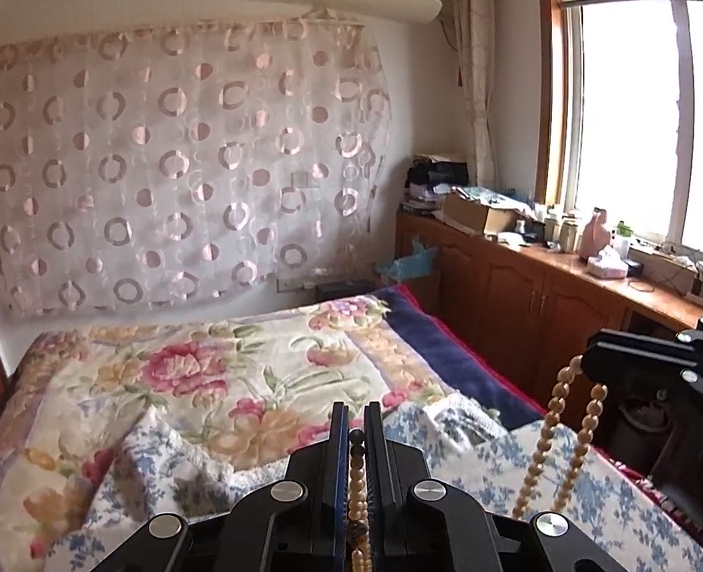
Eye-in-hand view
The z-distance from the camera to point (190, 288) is 2.0 m.
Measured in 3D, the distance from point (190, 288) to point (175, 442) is 1.4 m.
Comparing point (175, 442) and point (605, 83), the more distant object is point (605, 83).
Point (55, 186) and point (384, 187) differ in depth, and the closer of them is point (55, 186).
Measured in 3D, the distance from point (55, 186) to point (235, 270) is 1.1 m.
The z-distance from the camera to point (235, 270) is 2.1 m.
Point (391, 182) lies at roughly 2.3 m from the camera.
